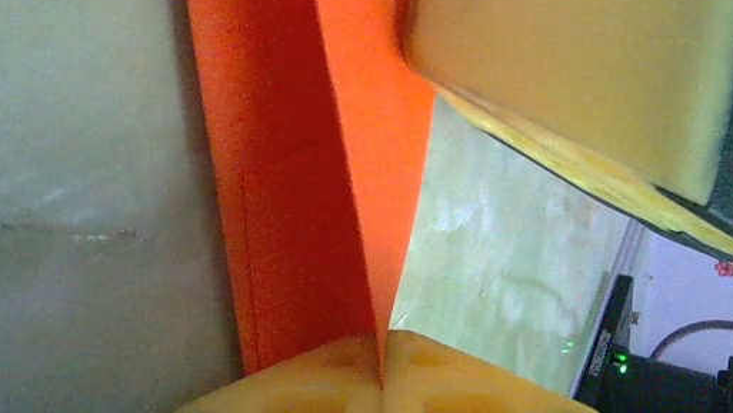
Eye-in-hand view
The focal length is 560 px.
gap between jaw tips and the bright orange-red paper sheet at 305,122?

4.2 centimetres.

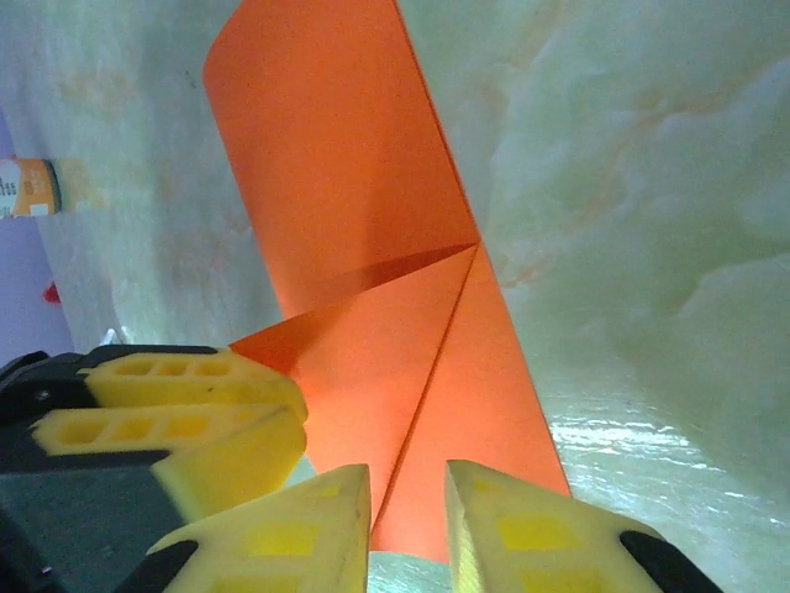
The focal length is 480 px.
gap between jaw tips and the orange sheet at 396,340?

5.8 centimetres.

